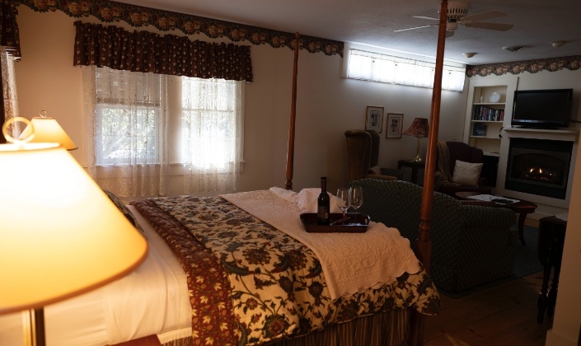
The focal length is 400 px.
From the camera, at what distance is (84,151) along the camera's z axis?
13.7 feet

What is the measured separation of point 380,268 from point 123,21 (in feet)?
12.0

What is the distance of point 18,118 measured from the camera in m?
0.81

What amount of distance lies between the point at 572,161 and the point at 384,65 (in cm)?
305

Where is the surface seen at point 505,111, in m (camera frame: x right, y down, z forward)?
(3.58, -1.02, 6.69)

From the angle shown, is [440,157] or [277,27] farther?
[440,157]

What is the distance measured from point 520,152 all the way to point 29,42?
22.4 feet

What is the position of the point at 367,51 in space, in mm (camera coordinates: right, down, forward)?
(1139, -1807, 5973)

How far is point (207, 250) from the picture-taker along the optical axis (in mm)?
1962

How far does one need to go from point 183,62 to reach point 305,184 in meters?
2.36

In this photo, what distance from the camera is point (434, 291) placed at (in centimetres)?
228

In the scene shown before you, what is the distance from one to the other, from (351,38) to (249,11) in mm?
1713

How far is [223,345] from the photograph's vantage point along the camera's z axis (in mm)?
1699

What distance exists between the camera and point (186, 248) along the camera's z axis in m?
1.96

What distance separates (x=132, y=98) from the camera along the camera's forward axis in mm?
4281

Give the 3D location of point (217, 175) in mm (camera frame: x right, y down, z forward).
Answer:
(-906, 36, 4965)

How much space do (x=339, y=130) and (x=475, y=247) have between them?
10.1 feet

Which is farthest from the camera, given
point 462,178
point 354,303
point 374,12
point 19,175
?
point 462,178

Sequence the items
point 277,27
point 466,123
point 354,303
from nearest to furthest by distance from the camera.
point 354,303 < point 277,27 < point 466,123

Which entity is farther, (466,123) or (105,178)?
(466,123)

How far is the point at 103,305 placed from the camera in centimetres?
159

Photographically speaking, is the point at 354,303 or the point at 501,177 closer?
the point at 354,303

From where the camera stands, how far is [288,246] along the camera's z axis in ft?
6.76
